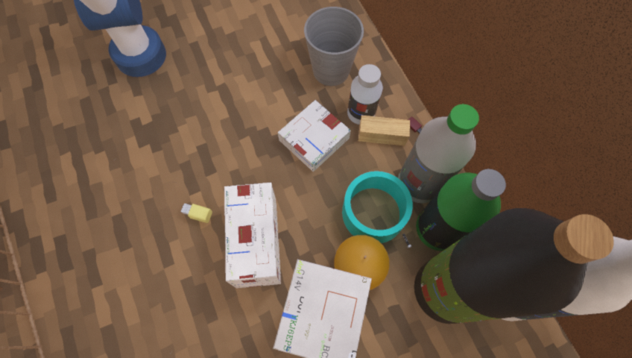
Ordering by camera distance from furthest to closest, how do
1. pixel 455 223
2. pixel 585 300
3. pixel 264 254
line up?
pixel 264 254
pixel 455 223
pixel 585 300

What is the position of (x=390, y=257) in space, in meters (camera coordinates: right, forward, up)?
(0.104, 0.573, -0.110)

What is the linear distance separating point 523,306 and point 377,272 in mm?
204

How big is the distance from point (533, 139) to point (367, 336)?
2.236 ft

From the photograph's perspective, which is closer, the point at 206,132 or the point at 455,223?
the point at 455,223

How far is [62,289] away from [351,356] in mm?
435

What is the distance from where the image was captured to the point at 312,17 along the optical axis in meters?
0.61

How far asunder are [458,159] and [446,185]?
32 millimetres

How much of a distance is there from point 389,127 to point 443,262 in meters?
0.24

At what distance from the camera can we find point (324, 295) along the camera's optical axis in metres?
0.34

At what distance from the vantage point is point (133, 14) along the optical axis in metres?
0.57

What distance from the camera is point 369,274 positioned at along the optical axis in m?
0.50

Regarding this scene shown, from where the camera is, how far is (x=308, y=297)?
345 mm

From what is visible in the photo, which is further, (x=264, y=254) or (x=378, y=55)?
(x=378, y=55)

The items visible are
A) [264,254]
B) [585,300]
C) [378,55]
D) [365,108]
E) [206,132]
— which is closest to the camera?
[585,300]

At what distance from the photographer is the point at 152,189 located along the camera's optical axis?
1.994 ft

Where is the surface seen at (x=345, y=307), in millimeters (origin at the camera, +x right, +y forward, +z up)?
(25, 342, -107)

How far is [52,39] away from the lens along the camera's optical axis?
2.316ft

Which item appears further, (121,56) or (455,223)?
(121,56)

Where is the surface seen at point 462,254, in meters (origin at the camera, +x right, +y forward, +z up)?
(0.136, 0.381, -0.070)

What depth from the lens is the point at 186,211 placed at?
22.79 inches

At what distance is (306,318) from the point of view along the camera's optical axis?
339mm

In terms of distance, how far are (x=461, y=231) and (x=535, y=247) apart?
17.8cm
